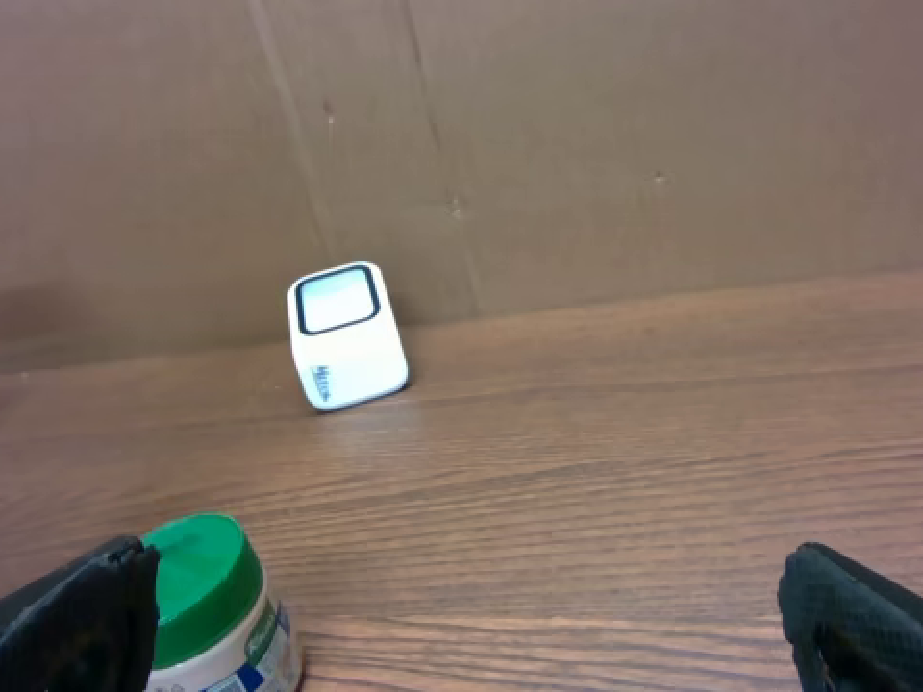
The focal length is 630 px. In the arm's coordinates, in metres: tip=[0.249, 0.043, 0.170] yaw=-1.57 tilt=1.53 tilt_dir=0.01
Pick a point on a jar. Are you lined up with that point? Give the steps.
Jar: at (227, 650)
Going straight down, the gripper lands: below the image
Offset right in the image ~ -0.136 m
Offset up in the image ~ 0.101 m
Image right, in the arm's axes = (cos(yaw), sin(yaw)) = (cos(-1.57), sin(-1.57)) = (0.001, -1.000)
Image up, in the arm's axes = (-sin(yaw), cos(yaw)) = (1.000, 0.001)
Move = offset right * image right + offset up * image up = -0.136 * (0.001, -1.000) + 0.101 * (1.000, 0.001) = (0.101, 0.136) m
Target = tip + move = (0.249, 0.043) + (0.101, 0.136) = (0.350, 0.179) m
Length of the move = sqrt(0.101**2 + 0.136**2) = 0.169 m
Lined up (within 0.02 m)? 0.169 >= 0.02, so no
